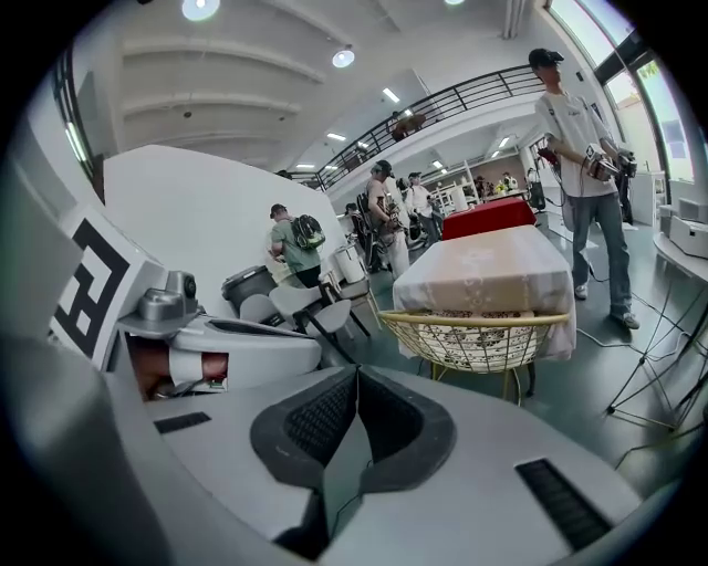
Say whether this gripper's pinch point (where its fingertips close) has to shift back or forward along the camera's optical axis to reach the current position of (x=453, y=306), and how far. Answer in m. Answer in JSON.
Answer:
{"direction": "forward", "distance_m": 0.453}

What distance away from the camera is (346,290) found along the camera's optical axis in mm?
1694

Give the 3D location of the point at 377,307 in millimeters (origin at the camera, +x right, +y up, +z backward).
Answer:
(252, -298, -2027)

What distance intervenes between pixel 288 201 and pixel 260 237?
0.987 m

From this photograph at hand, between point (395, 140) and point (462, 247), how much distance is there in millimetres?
4654

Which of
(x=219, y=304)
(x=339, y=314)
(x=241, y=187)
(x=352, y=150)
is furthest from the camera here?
(x=352, y=150)

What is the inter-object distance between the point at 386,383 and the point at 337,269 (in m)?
3.365

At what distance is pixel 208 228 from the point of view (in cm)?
165.2

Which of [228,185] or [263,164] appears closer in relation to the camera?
[228,185]

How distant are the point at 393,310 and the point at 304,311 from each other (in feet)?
3.646

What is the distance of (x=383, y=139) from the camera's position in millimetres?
3797

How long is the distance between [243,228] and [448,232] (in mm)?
2544

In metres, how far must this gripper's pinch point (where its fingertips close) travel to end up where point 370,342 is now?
1.447

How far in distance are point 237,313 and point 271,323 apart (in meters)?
0.407

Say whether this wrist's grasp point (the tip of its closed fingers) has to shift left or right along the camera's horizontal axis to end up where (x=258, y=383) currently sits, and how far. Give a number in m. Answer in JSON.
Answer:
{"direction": "left", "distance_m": 0.049}

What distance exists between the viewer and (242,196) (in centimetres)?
208.0

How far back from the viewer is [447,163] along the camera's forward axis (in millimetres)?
3840

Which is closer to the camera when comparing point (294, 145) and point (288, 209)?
point (288, 209)

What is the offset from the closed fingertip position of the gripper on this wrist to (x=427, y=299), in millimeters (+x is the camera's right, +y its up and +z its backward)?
(277, -6, -506)

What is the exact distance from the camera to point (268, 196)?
2.445 m

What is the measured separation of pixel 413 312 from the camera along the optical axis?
0.693 m

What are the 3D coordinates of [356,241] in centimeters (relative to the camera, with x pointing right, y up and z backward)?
(-1.0, 88.1, -342.1)

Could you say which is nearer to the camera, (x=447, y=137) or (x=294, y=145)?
(x=447, y=137)

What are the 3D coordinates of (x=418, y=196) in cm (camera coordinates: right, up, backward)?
(109.6, 156.5, -268.6)

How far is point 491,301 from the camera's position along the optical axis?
0.453 meters

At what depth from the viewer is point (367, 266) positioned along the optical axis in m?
3.548

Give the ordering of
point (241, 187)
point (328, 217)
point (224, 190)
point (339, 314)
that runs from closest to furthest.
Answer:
1. point (339, 314)
2. point (224, 190)
3. point (241, 187)
4. point (328, 217)
